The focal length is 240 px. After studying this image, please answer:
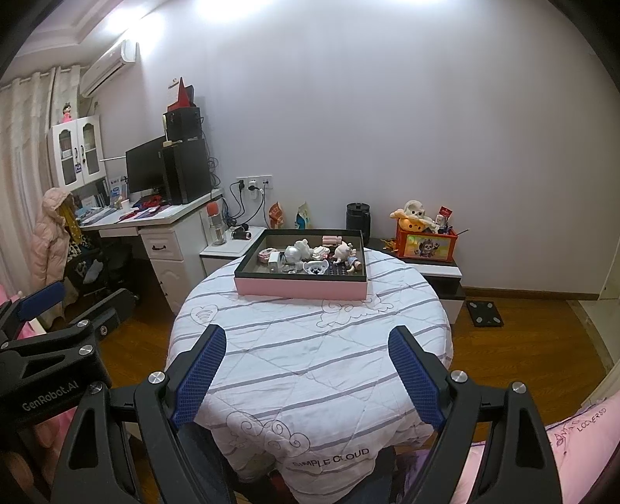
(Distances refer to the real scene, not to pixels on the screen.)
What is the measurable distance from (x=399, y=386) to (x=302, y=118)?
1.358 meters

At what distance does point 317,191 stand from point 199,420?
1314mm

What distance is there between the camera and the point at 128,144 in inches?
59.59

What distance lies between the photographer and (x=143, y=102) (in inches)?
51.81

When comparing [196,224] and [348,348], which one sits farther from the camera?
[196,224]

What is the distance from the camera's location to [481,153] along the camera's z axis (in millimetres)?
1067

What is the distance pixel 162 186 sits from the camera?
144.6cm

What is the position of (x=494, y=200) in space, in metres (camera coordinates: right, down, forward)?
(1.166, -0.345, 1.162)

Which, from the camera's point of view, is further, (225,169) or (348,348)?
(225,169)

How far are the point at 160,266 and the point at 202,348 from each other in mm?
1434

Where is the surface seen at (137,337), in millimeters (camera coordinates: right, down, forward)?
(-1190, 575, 1267)

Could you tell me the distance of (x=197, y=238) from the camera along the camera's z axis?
4.306 ft

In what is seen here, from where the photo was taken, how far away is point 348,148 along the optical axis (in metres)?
1.266

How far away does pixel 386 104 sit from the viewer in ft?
3.604

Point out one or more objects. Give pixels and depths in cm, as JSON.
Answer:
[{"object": "white striped quilt", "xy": [310, 348], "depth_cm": 37.8}, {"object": "pink-sided tray", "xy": [299, 290], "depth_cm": 49.2}, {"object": "orange toy box", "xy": [425, 241], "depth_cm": 115.5}, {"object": "small doll", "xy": [351, 259], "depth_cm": 56.2}]

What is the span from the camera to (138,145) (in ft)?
4.923

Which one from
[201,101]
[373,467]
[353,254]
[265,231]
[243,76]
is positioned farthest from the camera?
[201,101]

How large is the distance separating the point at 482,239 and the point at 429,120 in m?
0.829
